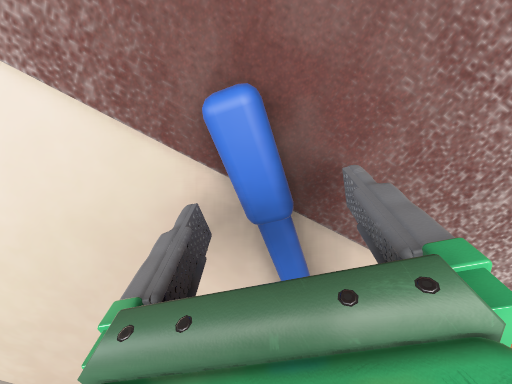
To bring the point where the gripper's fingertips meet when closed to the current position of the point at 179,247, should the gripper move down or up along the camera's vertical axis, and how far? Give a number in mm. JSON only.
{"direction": "down", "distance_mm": 20}

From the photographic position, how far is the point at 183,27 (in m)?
0.136

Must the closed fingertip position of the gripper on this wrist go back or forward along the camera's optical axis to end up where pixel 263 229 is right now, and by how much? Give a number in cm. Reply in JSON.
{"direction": "forward", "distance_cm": 2.5}

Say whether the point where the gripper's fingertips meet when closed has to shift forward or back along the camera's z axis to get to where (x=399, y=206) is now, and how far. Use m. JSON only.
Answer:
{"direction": "back", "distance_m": 0.060}

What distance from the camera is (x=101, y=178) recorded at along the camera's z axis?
192 mm

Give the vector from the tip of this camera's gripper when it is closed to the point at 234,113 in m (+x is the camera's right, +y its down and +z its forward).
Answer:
(-0.023, -0.053, -0.022)

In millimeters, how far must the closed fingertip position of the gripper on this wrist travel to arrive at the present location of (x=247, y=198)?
18

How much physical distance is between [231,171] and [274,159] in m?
0.029

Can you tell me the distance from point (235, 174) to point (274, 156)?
0.028 meters

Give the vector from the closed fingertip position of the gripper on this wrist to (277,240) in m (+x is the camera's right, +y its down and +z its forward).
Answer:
(0.007, 0.031, 0.029)

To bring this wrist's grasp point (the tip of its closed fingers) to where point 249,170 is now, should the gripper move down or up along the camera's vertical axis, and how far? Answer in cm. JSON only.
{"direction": "up", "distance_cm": 2.2}

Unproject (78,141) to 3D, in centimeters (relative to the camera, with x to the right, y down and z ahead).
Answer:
(-13.8, -3.9, 17.8)

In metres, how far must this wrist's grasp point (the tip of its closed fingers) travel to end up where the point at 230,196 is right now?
0.054

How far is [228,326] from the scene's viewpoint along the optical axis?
0.057 m

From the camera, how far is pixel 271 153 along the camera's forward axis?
145 mm

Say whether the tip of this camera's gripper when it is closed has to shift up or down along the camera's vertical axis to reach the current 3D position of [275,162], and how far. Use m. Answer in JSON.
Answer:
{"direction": "up", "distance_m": 0.027}

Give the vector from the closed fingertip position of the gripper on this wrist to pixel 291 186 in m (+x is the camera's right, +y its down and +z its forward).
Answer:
(0.018, -0.012, 0.029)

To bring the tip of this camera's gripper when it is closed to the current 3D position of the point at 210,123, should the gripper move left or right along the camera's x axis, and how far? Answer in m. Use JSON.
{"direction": "left", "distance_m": 0.037}

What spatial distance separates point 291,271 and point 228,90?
151 mm

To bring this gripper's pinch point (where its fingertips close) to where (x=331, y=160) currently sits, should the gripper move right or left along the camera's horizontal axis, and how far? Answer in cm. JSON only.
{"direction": "right", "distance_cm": 4.6}
